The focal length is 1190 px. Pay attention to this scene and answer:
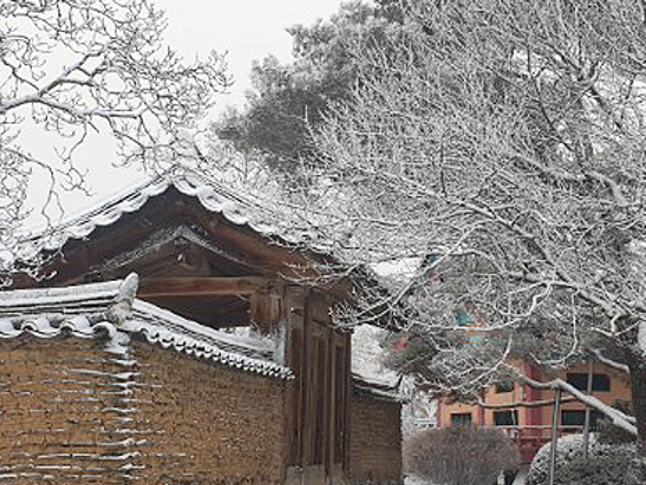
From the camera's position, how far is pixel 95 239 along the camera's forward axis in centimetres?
1292

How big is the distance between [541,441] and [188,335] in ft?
67.4

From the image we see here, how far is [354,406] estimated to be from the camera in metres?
17.5

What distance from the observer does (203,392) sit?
393 inches

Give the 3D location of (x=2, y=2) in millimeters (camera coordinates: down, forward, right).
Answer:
(-1583, 8121, -2096)

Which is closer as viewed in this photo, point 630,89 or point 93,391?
point 93,391

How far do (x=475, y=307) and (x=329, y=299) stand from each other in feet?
6.23

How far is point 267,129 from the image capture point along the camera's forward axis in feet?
66.5

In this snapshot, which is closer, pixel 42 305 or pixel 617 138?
pixel 42 305

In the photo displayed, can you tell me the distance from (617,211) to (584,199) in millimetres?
379

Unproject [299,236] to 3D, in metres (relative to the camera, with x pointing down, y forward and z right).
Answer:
(-0.06, 12.47, -0.23)

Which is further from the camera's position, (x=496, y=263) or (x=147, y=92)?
(x=496, y=263)

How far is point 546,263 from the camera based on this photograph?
1195 centimetres

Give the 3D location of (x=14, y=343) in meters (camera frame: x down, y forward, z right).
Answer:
(0.72, 8.69, -2.16)

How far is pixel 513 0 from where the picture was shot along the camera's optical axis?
551 inches

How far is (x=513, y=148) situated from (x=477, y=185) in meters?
0.81

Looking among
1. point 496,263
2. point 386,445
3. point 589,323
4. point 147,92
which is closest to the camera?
point 147,92

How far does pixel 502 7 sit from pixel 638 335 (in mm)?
4225

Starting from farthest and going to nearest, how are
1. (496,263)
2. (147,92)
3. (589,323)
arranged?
1. (589,323)
2. (496,263)
3. (147,92)

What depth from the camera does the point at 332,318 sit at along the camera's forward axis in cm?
1535

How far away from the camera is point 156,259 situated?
13235 mm

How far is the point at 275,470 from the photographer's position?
12.2 meters

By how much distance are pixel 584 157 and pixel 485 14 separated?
2330mm
